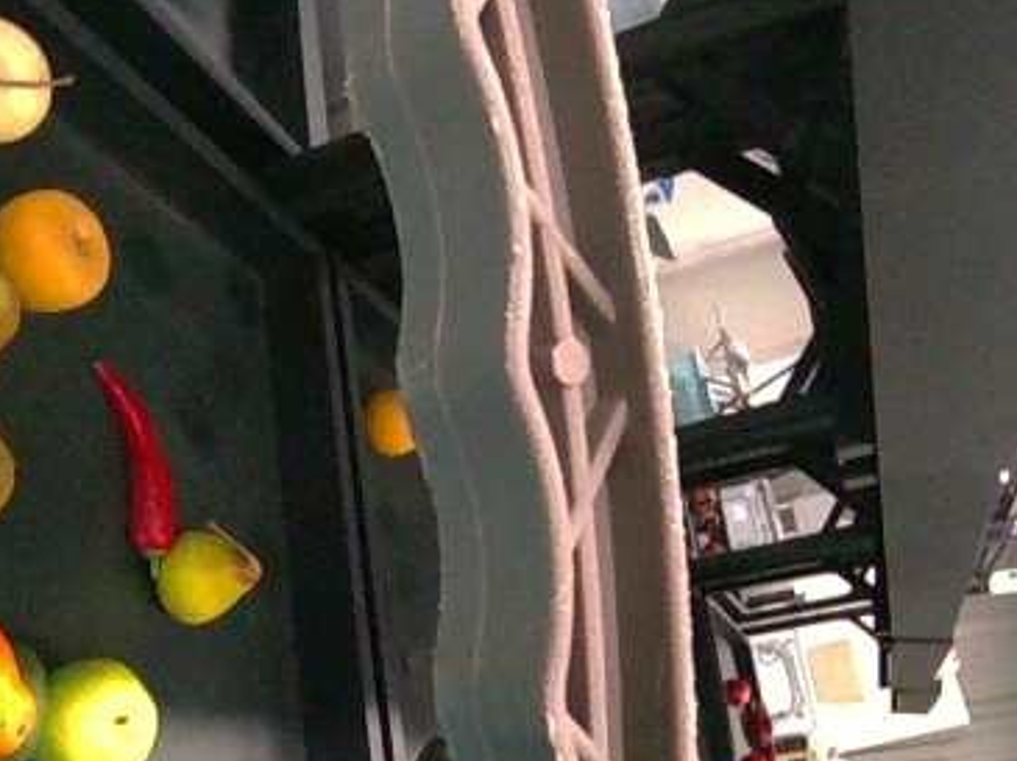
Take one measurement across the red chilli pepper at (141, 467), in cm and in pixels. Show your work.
Real size ≈ 13.8 cm
Endpoints: (121, 378), (161, 554)
Size in pixels = √((161 − 121)² + (554 − 378)²) = 180 px
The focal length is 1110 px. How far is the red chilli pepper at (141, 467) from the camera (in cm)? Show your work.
Depth = focal length × real size / size in pixels = 1110 × 13.8 / 180 = 85.1 cm
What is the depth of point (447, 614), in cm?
7.3
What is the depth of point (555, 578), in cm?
6.9
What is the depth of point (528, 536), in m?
0.070
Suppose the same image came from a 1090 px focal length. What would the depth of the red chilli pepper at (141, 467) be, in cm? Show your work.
Depth = focal length × real size / size in pixels = 1090 × 13.8 / 180 = 83.6 cm
